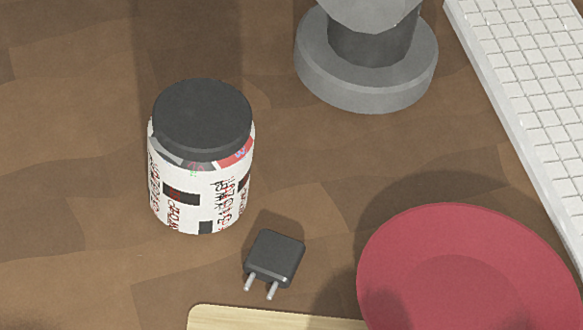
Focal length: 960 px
Input: The charger located at 273,260 is how far from the keyboard located at 570,134 (mm)? Roughly is fine.
Output: 302 mm.
Input: Give me the depth of the charger located at 273,260. (Unit: mm) Roughly is fine.
Output: 746 mm.
Input: please estimate depth for the plate located at 468,292
(Unit: mm) Roughly is fine.
Output: 758 mm.
Input: Judging by depth only, is pixel 94,3 nearer to the viewer than the jar located at 199,155?
Output: No.
Input: How far away from the viewer does the keyboard located at 570,134 sit (mm)? Roughly is fine.
Output: 862 mm.
Input: Guess how far pixel 77,169 is from the lens. (Unit: mm) Roughly is fine.
Output: 799 mm.
